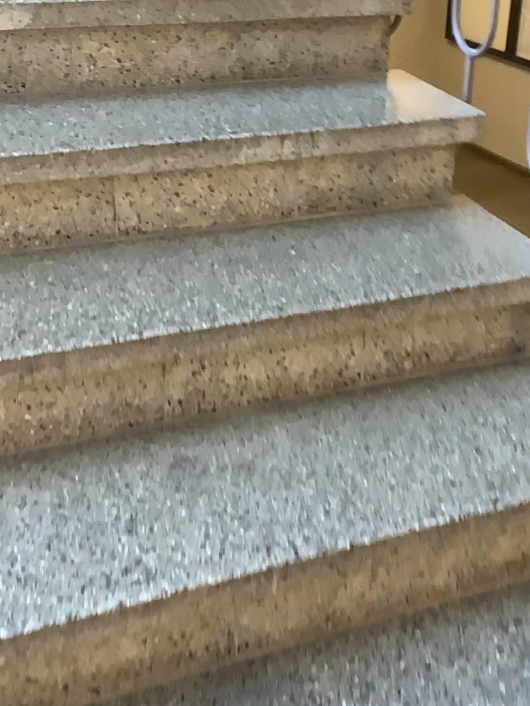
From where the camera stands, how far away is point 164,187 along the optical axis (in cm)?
160

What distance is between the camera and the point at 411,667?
1287 millimetres

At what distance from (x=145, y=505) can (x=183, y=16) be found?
94 cm

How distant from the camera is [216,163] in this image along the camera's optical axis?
5.22 ft

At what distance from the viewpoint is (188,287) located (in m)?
1.47

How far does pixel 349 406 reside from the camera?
152cm

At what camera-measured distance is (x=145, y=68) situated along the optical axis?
179cm

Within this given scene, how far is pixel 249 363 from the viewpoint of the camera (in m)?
1.42

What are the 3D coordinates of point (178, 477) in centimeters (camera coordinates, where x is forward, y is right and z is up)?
(135, -11, -16)

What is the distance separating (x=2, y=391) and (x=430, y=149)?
0.83 metres

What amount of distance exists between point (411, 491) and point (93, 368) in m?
0.45

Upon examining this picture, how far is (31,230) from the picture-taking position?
157 cm

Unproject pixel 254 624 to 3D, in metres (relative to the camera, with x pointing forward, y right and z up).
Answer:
(1.27, -0.01, -0.33)

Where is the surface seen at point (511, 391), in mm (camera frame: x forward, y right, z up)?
(1559, 379, -60)

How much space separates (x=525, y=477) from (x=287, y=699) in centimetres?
41

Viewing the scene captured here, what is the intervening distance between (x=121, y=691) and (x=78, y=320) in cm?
47

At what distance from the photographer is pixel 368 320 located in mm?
1465
